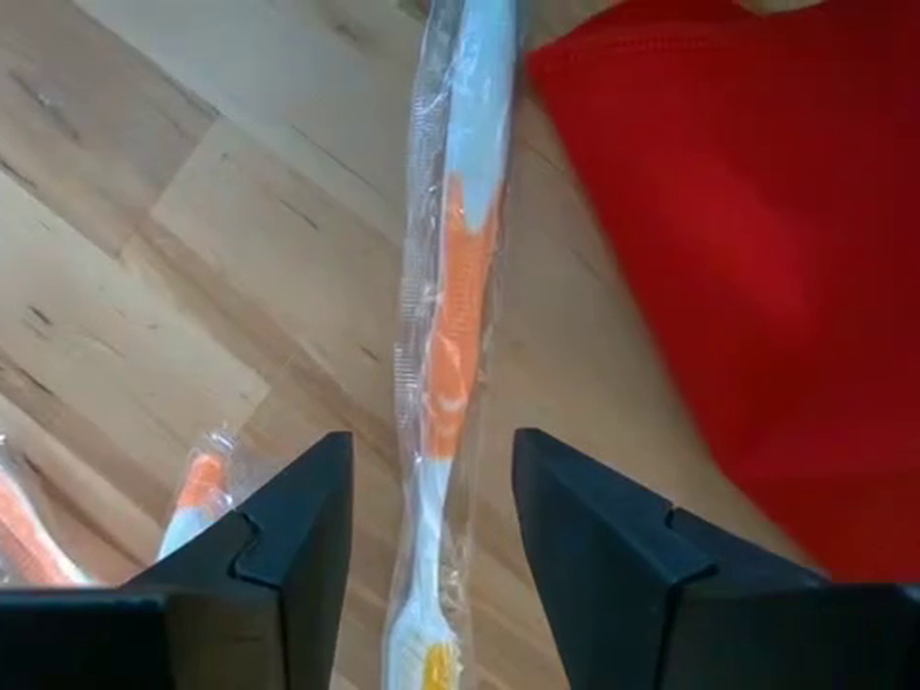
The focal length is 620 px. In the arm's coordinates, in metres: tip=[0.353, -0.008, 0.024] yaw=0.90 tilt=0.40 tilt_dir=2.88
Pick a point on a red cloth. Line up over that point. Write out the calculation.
Red cloth: pixel (773, 250)
Going straight down, the gripper lands at: (453, 429)
Gap right in the image ≈ 0.063 m
Gap up in the image ≈ 0.037 m
Image right, in the arm's axes = (cos(yaw), sin(yaw)) = (cos(0.90), sin(0.90)) = (0.622, 0.783)
Image up, in the arm's axes = (-sin(yaw), cos(yaw)) = (-0.783, 0.622)
Move = gap right × image right + gap up × image up = 0.063 × (0.622, 0.783) + 0.037 × (-0.783, 0.622) = (0.010, 0.072) m
Target = tip + move = (0.353, -0.008) + (0.010, 0.072) = (0.363, 0.064) m
Length of the move = √(0.010² + 0.072²) = 0.073 m
Lined up already (within 0.02 m)? 0.073 ≥ 0.02, so no
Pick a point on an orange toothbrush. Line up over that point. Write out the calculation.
Orange toothbrush: pixel (453, 328)
Going straight down, the gripper lands at: (453, 429)
Gap right in the image ≈ 0.000 m
Gap up in the image ≈ 0.021 m
Image right, in the arm's axes = (cos(yaw), sin(yaw)) = (cos(0.90), sin(0.90)) = (0.622, 0.783)
Image up, in the arm's axes = (-sin(yaw), cos(yaw)) = (-0.783, 0.622)
Move = gap right × image right + gap up × image up = 0.000 × (0.622, 0.783) + 0.021 × (-0.783, 0.622) = (-0.016, 0.013) m
Target = tip + move = (0.353, -0.008) + (-0.016, 0.013) = (0.337, 0.005) m
Length of the move = √((-0.016)² + 0.013²) = 0.021 m
Lined up already (within 0.02 m)? 0.021 ≥ 0.02, so no
